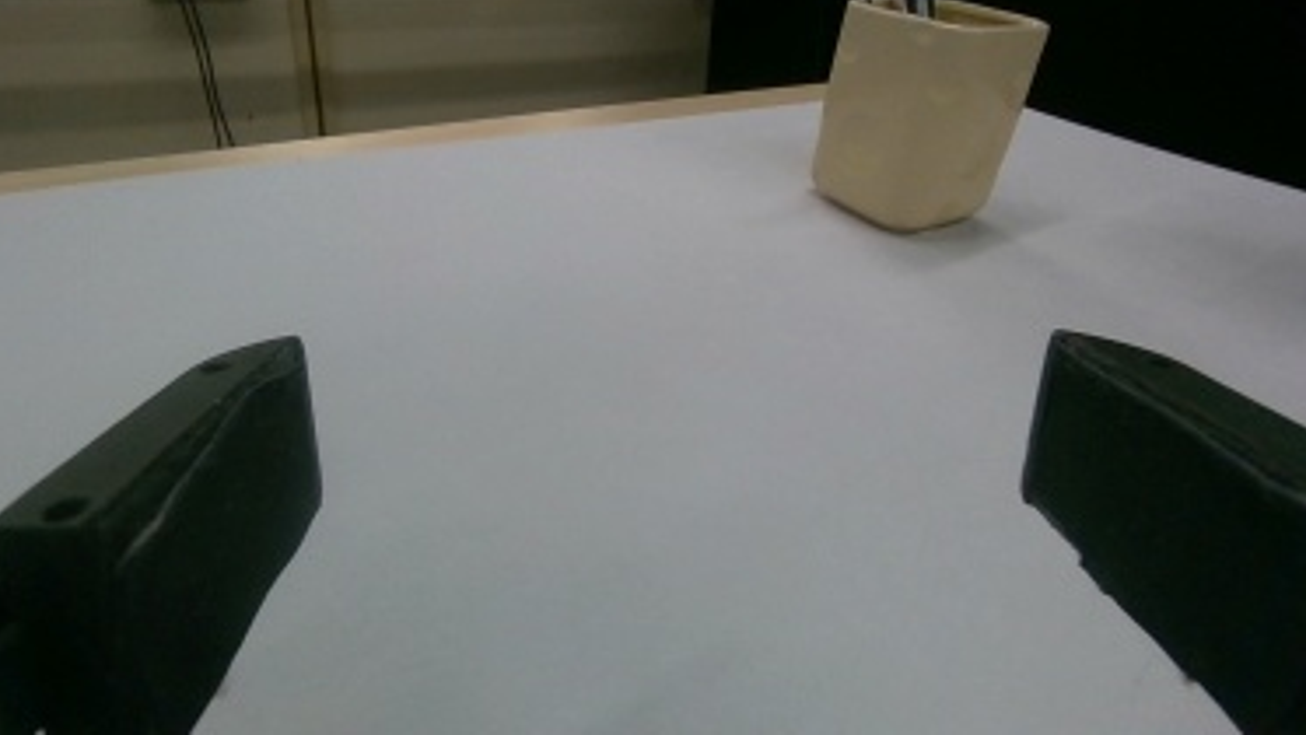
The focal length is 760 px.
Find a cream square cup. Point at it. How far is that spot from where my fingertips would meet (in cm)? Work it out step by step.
Where the fingertips would meet: pixel (660, 366), depth ≈ 11.4 cm
Cream square cup: pixel (933, 75), depth ≈ 36.3 cm
Ahead = object depth - fingertip depth = 36.3 - 11.4 = 24.9 cm
Right of the fingertips ≈ 15.2 cm
Down from the fingertips ≈ -12.3 cm
Straight-line distance = √(ahead² + right² + down²) = √(24.9² + 15.2² + (-12.3)²) = 31.7 cm
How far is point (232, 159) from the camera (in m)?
0.488
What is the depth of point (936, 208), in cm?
40.3
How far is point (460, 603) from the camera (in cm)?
19.3
